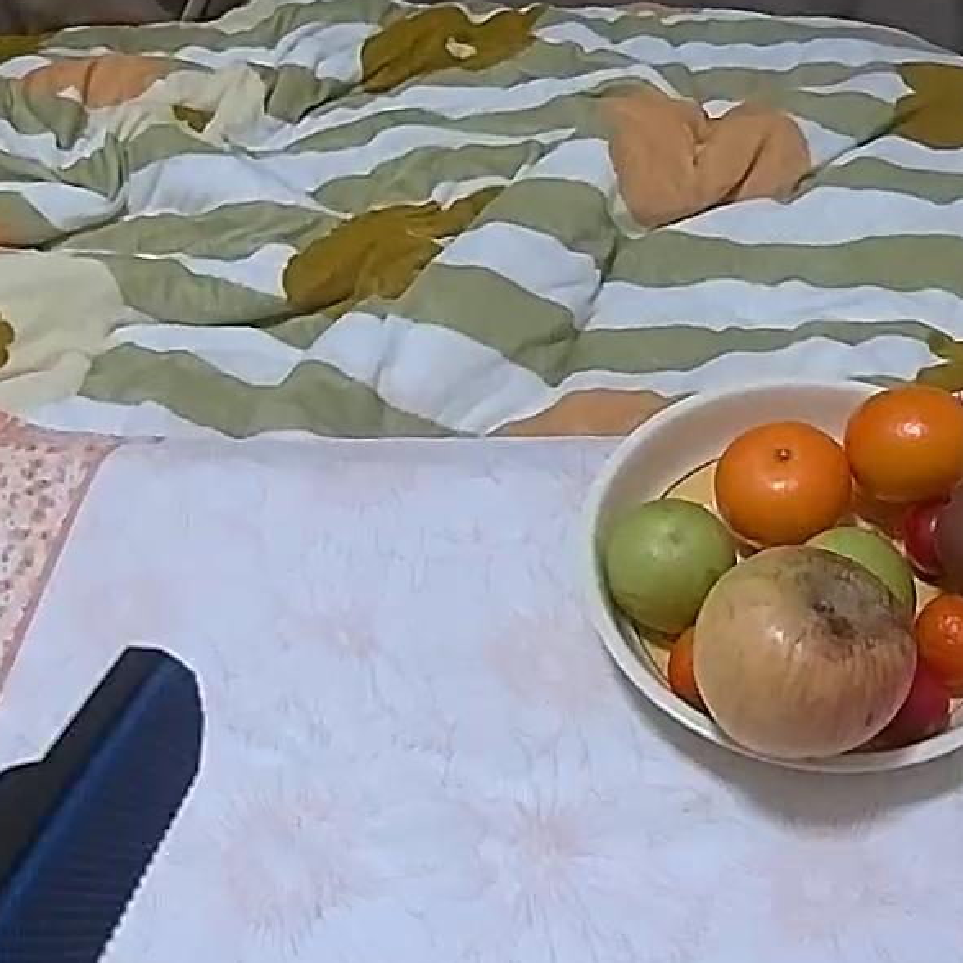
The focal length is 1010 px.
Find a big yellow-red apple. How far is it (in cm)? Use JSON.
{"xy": [803, 654], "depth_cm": 29.4}
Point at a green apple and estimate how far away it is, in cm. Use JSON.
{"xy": [667, 567], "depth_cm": 37.5}
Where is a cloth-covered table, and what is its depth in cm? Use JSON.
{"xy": [428, 845], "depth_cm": 33.8}
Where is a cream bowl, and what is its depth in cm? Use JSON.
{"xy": [628, 479], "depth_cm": 43.4}
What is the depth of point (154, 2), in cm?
136.9
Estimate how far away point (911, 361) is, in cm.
71.8
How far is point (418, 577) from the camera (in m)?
0.43
